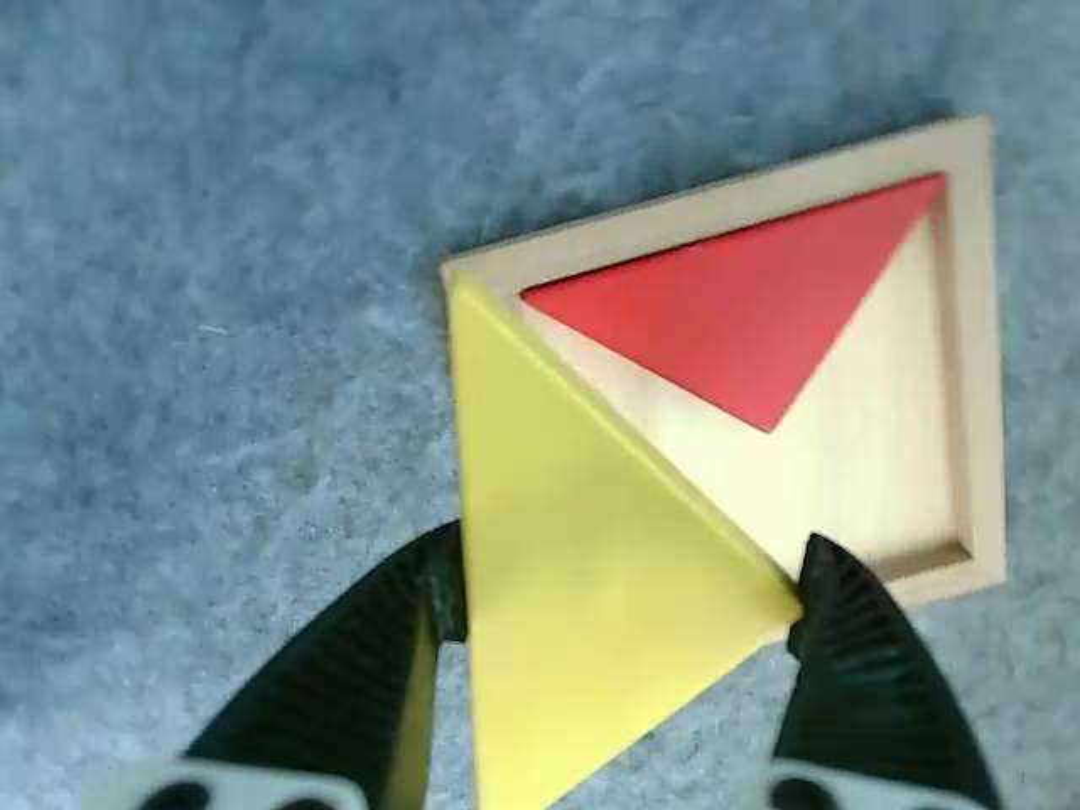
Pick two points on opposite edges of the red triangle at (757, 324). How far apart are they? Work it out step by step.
Physical size ≈ 4.5 cm
Edges: (731, 231), (783, 414)
Apparent size = √((783 - 731)² + (414 - 231)²) = 190 px
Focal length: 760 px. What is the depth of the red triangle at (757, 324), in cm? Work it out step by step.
Depth = focal length × physical size / apparent size = 760 × 4.5 / 190 = 18.0 cm
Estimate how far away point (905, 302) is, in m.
0.18
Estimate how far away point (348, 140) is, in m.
0.16
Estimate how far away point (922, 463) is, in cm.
19.7
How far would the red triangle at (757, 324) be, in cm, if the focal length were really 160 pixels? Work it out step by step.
Depth = focal length × physical size / apparent size = 160 × 4.5 / 190 = 3.8 cm
